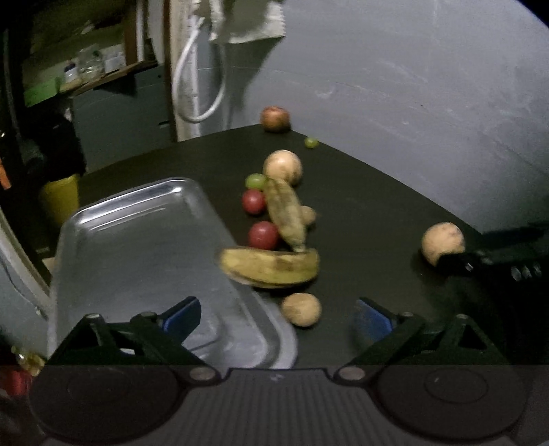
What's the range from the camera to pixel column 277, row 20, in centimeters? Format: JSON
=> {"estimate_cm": 41.9}
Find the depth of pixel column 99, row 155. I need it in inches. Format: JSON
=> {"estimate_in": 33.7}
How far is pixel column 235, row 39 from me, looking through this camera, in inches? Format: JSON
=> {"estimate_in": 18.4}
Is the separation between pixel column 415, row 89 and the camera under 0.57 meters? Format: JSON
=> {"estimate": true}
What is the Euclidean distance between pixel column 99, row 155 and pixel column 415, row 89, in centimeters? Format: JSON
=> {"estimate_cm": 113.4}
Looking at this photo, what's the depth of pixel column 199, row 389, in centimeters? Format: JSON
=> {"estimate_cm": 5.1}
